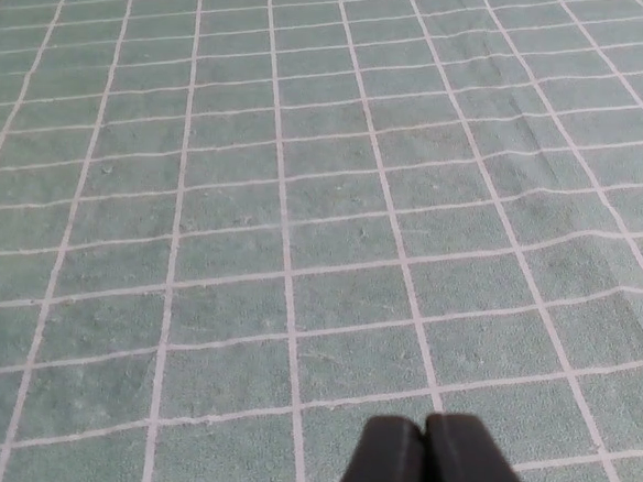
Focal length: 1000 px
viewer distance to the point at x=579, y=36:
23.0 in
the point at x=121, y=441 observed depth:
13.3 in
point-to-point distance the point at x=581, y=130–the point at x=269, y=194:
6.3 in
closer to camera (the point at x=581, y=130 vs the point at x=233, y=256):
The point at x=233, y=256
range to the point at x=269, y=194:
18.3 in
